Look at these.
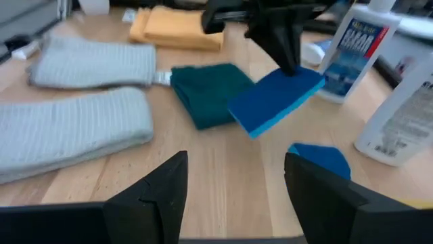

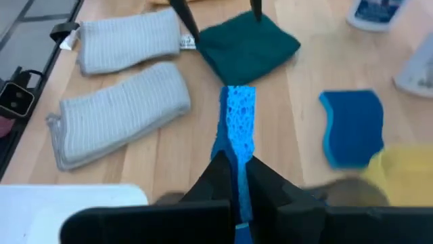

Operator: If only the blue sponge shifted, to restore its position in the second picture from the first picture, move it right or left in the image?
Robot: right
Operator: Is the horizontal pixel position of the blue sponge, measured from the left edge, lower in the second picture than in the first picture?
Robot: no
